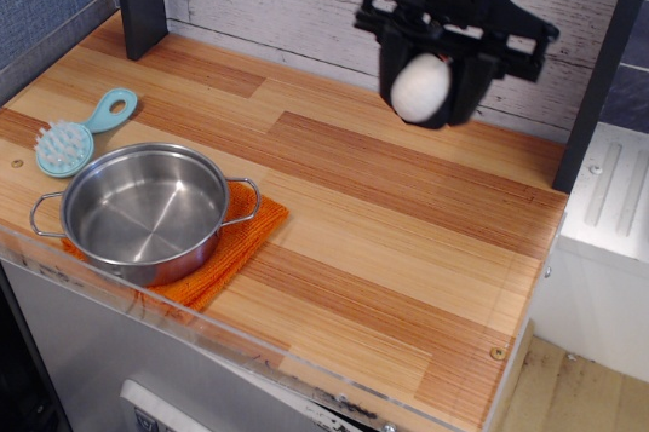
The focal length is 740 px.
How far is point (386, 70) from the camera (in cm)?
40.4
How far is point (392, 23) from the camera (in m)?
0.387
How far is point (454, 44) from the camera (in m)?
0.385
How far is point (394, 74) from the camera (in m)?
0.404
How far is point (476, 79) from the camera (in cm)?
38.2
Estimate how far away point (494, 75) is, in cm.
37.8
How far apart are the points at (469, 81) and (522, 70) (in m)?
0.027
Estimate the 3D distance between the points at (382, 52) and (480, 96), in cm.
5.7
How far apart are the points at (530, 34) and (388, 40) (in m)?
0.072
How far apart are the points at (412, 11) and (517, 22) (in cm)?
5.5
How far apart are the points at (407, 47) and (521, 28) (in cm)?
6.0
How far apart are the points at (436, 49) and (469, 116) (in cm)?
4.2
